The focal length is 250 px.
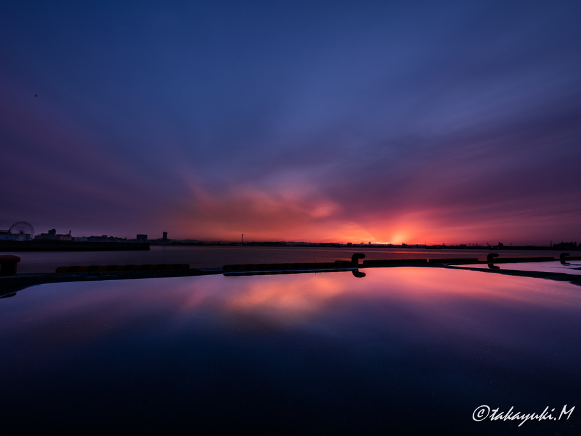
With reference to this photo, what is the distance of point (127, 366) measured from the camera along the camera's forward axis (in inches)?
148

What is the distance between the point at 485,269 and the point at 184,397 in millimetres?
24818

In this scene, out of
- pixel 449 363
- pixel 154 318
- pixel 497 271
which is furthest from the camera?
pixel 497 271

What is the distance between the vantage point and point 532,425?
2.89m

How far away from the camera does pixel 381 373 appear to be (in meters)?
3.87

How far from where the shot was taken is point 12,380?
323cm

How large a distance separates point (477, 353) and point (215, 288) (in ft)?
28.6

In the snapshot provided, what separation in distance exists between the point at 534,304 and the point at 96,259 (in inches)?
2135

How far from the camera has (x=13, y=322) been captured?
17.8 ft

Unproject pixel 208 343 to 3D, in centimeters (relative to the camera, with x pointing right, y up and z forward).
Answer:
(-157, -240, 476)

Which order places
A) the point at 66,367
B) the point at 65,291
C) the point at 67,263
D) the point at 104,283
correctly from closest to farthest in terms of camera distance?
the point at 66,367, the point at 65,291, the point at 104,283, the point at 67,263

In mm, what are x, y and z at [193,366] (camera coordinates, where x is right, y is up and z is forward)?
(-1509, -2303, 3847)

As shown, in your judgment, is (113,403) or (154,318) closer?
(113,403)

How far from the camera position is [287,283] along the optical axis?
1213cm

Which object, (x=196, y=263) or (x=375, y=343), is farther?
(x=196, y=263)

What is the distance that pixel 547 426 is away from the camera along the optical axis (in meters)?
2.86

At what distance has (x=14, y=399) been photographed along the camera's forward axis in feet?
9.20

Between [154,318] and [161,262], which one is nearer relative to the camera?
[154,318]

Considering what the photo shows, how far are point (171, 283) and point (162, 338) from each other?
7.07 metres

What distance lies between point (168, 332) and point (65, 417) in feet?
9.04

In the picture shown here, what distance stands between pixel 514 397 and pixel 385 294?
22.1 ft

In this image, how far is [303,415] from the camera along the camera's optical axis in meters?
2.81

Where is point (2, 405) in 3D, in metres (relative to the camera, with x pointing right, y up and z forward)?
(-3.25, -2.12, 2.69)
